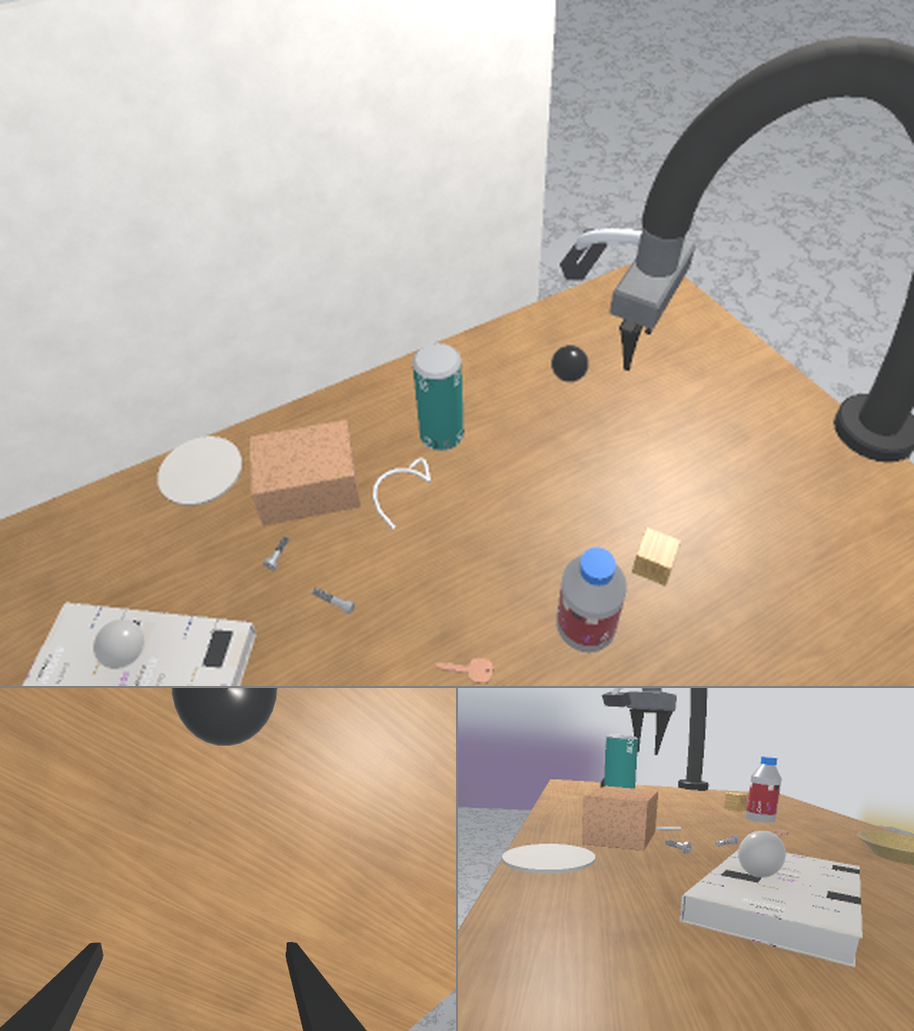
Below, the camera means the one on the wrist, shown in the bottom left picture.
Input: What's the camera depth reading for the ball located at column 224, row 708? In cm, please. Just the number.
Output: 12.9
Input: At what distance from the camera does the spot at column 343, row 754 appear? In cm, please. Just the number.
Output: 18.2
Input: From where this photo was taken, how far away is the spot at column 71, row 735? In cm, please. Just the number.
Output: 17.4
